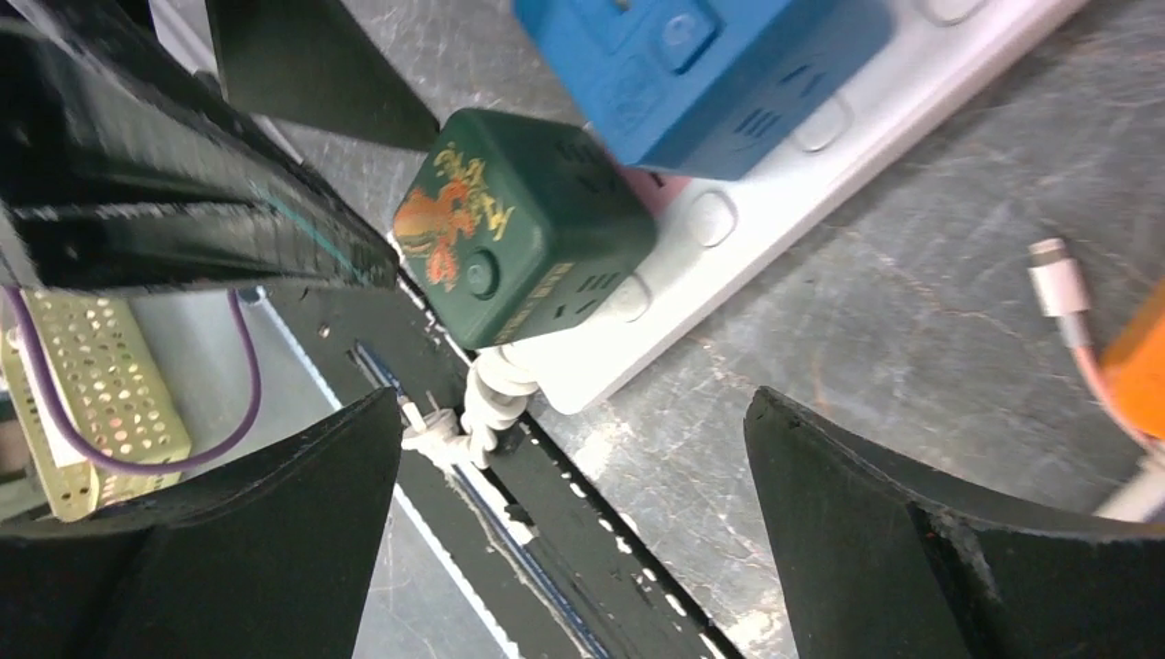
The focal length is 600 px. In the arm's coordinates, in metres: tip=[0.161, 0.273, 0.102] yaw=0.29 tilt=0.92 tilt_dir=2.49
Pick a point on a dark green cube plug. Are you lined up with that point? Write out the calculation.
Dark green cube plug: pixel (524, 225)
Spot straight below the gripper: (732, 338)
Gap right in the picture ~ -0.022 m
Gap up in the picture ~ 0.042 m
Picture right, in the arm's axes = (cos(yaw), sin(yaw)) = (cos(0.29), sin(0.29)) = (0.958, 0.286)
Picture up, in the arm's axes = (-sin(yaw), cos(yaw)) = (-0.286, 0.958)
Move = gap right * picture right + gap up * picture up = -0.022 * (0.958, 0.286) + 0.042 * (-0.286, 0.958) = (-0.033, 0.034) m
New position = tip + move = (0.161, 0.273) + (-0.033, 0.034) = (0.128, 0.307) m
Length of the move = sqrt((-0.033)**2 + 0.034**2) = 0.047 m
Lined up (within 0.02 m)? 0.047 >= 0.02, so no
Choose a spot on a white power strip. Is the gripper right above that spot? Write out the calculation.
White power strip: pixel (730, 223)
Spot straight below the gripper: (732, 338)
Gap right in the picture ~ 0.011 m
Gap up in the picture ~ 0.043 m
Picture right, in the arm's axes = (cos(yaw), sin(yaw)) = (cos(0.29), sin(0.29)) = (0.958, 0.286)
Picture up, in the arm's axes = (-sin(yaw), cos(yaw)) = (-0.286, 0.958)
Move = gap right * picture right + gap up * picture up = 0.011 * (0.958, 0.286) + 0.043 * (-0.286, 0.958) = (-0.002, 0.044) m
New position = tip + move = (0.161, 0.273) + (-0.002, 0.044) = (0.159, 0.317) m
Length of the move = sqrt((-0.002)**2 + 0.044**2) = 0.044 m
Lined up (within 0.02 m)? 0.044 >= 0.02, so no
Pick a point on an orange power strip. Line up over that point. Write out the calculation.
Orange power strip: pixel (1134, 356)
Spot straight below the gripper: (732, 338)
Gap right in the picture ~ 0.108 m
Gap up in the picture ~ 0.014 m (measured in the arm's xy plane; from this camera angle, the point appears below the landing spot)
Picture right, in the arm's axes = (cos(yaw), sin(yaw)) = (cos(0.29), sin(0.29)) = (0.958, 0.286)
Picture up, in the arm's axes = (-sin(yaw), cos(yaw)) = (-0.286, 0.958)
Move = gap right * picture right + gap up * picture up = 0.108 * (0.958, 0.286) + 0.014 * (-0.286, 0.958) = (0.099, 0.044) m
New position = tip + move = (0.161, 0.273) + (0.099, 0.044) = (0.260, 0.317) m
Length of the move = sqrt(0.099**2 + 0.044**2) = 0.108 m
Lined up to begin with (within 0.02 m)? 0.108 >= 0.02, so no
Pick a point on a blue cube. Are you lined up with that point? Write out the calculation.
Blue cube: pixel (697, 76)
Spot straight below the gripper: (732, 338)
Gap right in the picture ~ 0.029 m (measured in the arm's xy plane; from this camera angle, the point appears left of the landing spot)
Gap up in the picture ~ 0.073 m
Picture right, in the arm's axes = (cos(yaw), sin(yaw)) = (cos(0.29), sin(0.29)) = (0.958, 0.286)
Picture up, in the arm's axes = (-sin(yaw), cos(yaw)) = (-0.286, 0.958)
Move = gap right * picture right + gap up * picture up = 0.029 * (0.958, 0.286) + 0.073 * (-0.286, 0.958) = (0.007, 0.078) m
New position = tip + move = (0.161, 0.273) + (0.007, 0.078) = (0.168, 0.351) m
Length of the move = sqrt(0.007**2 + 0.078**2) = 0.078 m
Lined up (within 0.02 m)? 0.078 >= 0.02, so no
